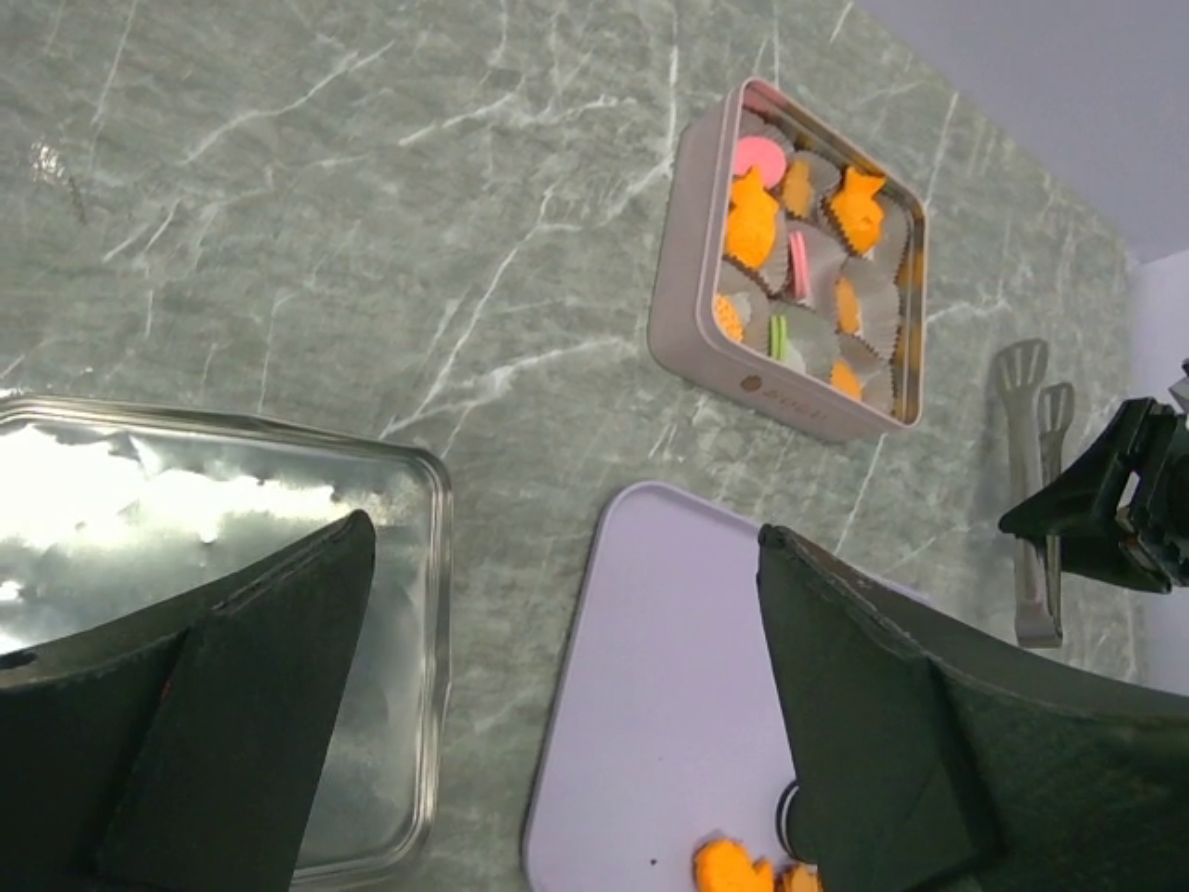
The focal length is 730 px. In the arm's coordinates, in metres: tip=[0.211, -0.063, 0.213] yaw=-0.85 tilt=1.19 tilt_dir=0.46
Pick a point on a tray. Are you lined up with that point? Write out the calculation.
Tray: at (134, 502)
Going straight down, the gripper lands at: (327, 578)
Gap right in the picture ≈ -0.076 m
Gap up in the picture ≈ 0.026 m
Picture right, in the arm's axes = (cos(yaw), sin(yaw)) = (cos(-0.85), sin(-0.85)) = (0.660, -0.751)
Picture up, in the arm's axes = (-sin(yaw), cos(yaw)) = (0.751, 0.660)
Move = gap right · picture right + gap up · picture up = -0.076 · (0.660, -0.751) + 0.026 · (0.751, 0.660) = (-0.031, 0.074) m
New position = tip + move = (0.211, -0.063) + (-0.031, 0.074) = (0.180, 0.011) m
Distance to move = √((-0.031)² + 0.074²) = 0.080 m
Lined up (within 0.02 m)? 0.080 ≥ 0.02, so no
